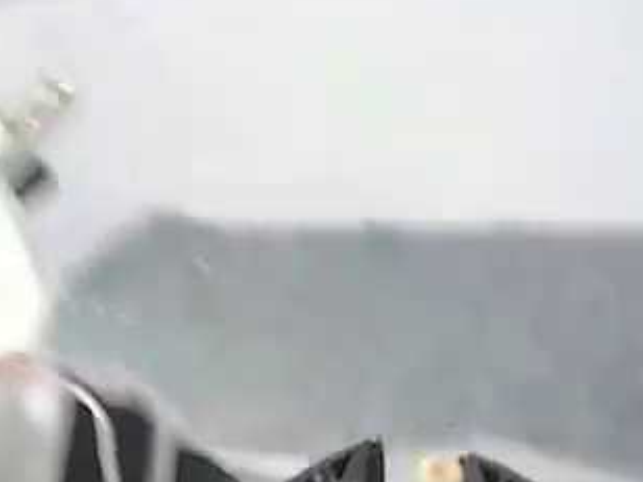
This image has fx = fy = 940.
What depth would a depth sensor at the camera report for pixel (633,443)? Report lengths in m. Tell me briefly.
0.401 m or so.
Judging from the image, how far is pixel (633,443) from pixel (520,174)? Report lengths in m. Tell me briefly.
Looks like 0.204 m.
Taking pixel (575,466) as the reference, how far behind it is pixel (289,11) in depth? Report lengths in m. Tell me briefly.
That's about 0.161 m.
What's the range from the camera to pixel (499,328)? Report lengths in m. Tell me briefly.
Looks like 0.500 m.
